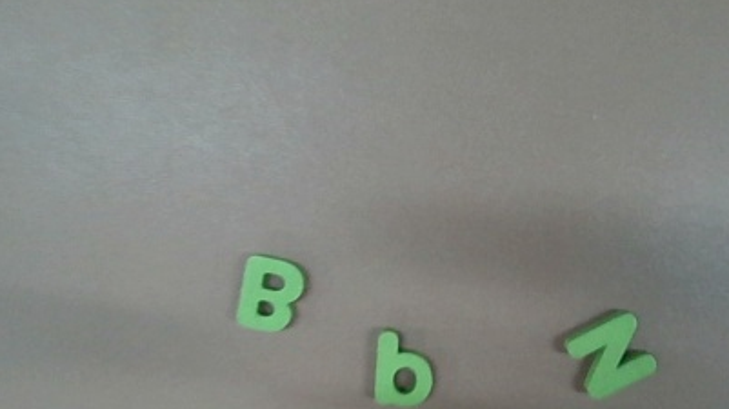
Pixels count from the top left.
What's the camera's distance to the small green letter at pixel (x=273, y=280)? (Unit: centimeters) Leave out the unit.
30

